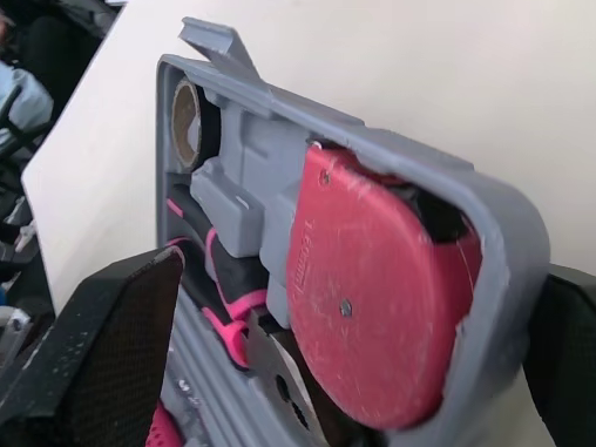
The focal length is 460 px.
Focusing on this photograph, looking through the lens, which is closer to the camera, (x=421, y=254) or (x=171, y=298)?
(x=421, y=254)

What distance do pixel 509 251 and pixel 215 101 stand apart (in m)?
0.114

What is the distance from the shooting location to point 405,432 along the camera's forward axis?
3.38 inches

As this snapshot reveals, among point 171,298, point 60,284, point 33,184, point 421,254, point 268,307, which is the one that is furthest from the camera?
point 33,184

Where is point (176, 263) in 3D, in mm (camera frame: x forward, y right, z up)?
(99, -26, -9)

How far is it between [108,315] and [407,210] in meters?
0.049

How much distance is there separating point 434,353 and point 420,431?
0.060 ft

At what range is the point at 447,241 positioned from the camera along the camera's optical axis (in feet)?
0.243

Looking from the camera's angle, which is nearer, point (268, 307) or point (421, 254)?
point (421, 254)

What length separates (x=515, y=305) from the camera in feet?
0.229

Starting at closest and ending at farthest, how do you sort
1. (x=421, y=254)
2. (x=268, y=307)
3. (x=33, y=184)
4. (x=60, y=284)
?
(x=421, y=254) < (x=268, y=307) < (x=60, y=284) < (x=33, y=184)

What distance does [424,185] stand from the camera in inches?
3.04

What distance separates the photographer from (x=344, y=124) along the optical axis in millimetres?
96

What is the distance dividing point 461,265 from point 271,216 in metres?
0.070

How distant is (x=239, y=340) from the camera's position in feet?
0.480

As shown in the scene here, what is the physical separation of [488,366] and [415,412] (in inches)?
0.60

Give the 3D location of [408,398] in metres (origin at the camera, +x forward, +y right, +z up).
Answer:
(0.077, 0.019, -0.030)

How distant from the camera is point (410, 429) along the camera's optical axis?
0.276 feet

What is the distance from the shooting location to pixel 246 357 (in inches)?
5.64

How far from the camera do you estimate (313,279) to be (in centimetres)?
10.1

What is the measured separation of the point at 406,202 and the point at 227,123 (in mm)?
94

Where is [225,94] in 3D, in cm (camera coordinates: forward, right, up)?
(14.2, -2.2, 3.9)
